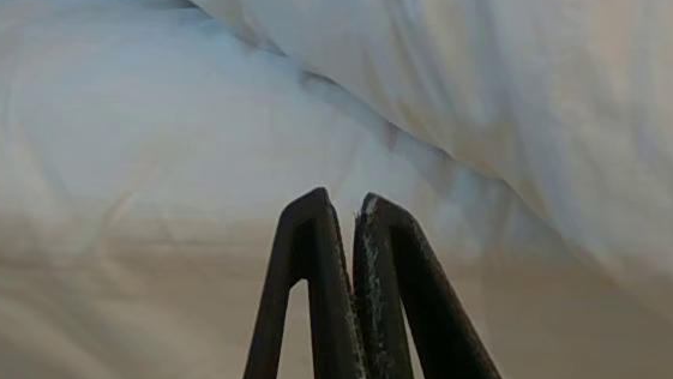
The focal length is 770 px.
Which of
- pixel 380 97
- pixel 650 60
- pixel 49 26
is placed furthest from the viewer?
pixel 49 26

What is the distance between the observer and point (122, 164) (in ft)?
1.241

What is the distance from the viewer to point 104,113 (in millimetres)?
400

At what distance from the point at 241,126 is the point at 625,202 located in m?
0.187

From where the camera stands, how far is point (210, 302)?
0.372 meters

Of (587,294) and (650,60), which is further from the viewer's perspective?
(587,294)

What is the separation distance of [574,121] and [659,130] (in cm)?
2.9

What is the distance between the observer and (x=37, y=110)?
403 mm

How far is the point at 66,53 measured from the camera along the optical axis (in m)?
0.439

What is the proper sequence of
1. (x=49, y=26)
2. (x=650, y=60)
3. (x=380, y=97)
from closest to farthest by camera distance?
(x=650, y=60), (x=380, y=97), (x=49, y=26)

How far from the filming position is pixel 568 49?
29.1 centimetres

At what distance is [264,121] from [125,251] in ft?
0.308

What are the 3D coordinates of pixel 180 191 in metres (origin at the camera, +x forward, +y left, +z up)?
(0.369, 0.075, -0.001)

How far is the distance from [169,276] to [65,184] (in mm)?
69

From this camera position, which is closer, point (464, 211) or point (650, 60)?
point (650, 60)

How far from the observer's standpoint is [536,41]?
294 mm

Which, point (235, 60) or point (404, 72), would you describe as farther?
point (235, 60)

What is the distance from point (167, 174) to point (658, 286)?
223 millimetres

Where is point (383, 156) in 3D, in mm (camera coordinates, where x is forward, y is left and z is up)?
(374, -22, 15)

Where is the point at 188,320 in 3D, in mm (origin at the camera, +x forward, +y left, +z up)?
(376, 74, -65)

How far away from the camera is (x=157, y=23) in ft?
1.509

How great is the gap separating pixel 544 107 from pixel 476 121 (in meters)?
0.033

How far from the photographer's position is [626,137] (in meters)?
0.285
